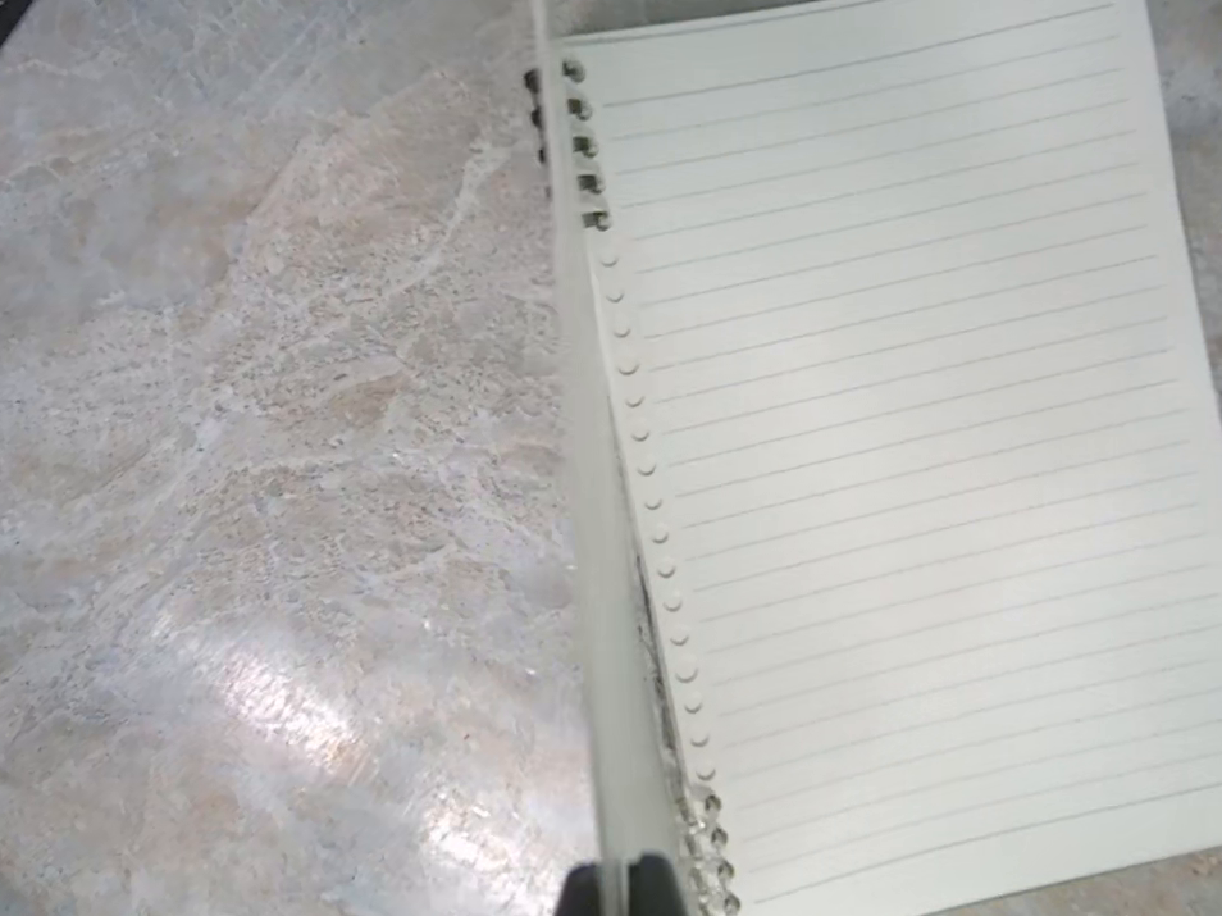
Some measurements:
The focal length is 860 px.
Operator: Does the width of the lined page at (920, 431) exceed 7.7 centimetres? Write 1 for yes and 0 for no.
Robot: 1
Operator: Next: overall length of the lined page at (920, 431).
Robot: 26.3 centimetres
